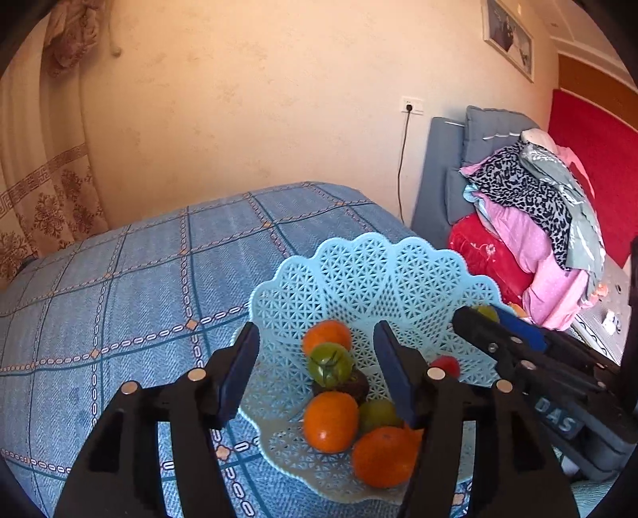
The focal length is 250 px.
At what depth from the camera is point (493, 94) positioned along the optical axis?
3.848 ft

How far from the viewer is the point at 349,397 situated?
13.3 centimetres

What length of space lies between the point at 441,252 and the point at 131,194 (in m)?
1.102

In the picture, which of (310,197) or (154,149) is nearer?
(310,197)

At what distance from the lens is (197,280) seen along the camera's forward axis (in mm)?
262

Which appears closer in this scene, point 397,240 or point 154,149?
point 397,240

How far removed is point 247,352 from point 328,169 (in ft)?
3.750

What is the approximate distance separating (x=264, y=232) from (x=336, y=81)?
938 millimetres

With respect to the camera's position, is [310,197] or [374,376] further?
[310,197]

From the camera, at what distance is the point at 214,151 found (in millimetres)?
863

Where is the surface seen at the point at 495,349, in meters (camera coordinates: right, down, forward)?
(0.095, 0.045, 0.098)

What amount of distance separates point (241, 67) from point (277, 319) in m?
0.979

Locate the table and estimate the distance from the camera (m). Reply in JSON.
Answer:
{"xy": [119, 287], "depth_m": 0.241}

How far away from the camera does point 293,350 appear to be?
191mm

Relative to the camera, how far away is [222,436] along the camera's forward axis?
140 millimetres

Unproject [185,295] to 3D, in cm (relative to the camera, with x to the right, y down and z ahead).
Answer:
(-14.5, 3.6, 24.3)

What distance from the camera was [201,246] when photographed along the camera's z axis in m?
0.317

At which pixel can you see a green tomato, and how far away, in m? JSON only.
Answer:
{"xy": [330, 365], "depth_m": 0.154}

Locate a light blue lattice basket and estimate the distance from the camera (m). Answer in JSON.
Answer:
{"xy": [370, 274], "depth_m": 0.234}

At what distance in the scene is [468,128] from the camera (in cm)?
104.3
